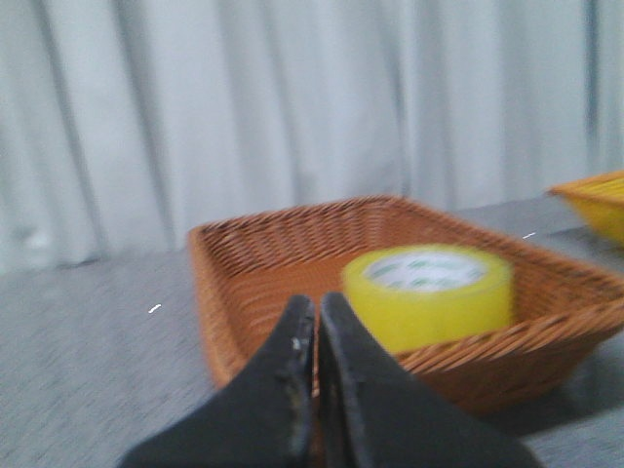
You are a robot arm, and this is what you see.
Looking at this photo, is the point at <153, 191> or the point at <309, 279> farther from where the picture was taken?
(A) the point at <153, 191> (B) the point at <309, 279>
(A)
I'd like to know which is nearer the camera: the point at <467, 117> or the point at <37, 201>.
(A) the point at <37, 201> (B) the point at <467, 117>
(A)
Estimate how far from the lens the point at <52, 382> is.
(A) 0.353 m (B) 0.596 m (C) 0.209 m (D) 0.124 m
(A)
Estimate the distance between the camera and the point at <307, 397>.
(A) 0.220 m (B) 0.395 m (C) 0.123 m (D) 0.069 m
(D)
